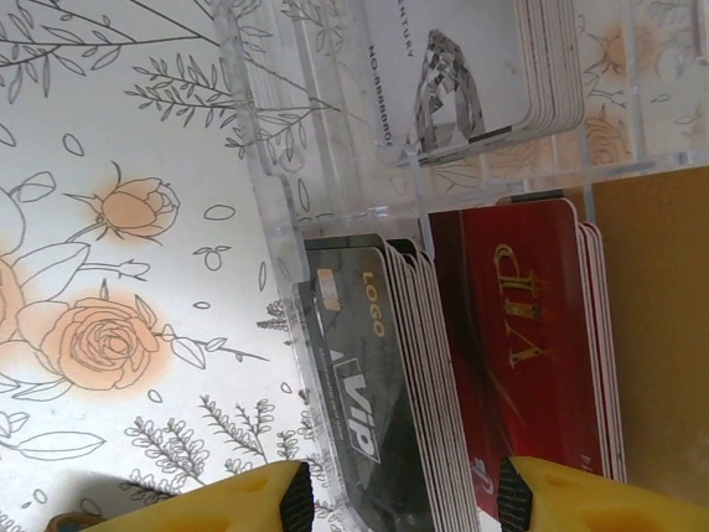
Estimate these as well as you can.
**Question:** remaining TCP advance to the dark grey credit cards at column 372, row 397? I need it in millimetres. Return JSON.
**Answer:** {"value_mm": 29}

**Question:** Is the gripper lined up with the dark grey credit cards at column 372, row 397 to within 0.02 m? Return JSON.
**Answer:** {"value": true}

